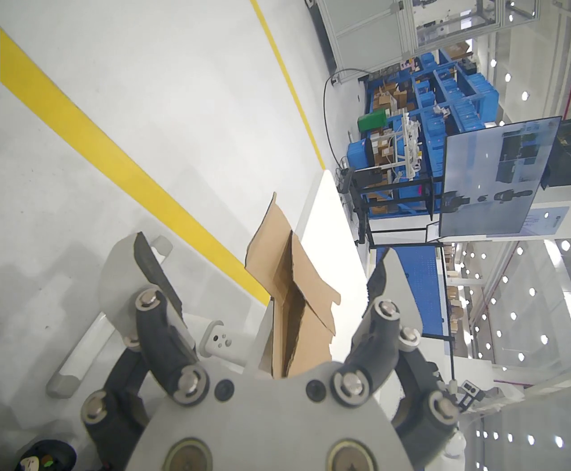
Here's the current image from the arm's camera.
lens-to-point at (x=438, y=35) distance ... 2.4 metres.
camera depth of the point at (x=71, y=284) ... 0.5 metres.
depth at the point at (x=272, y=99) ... 1.4 metres.
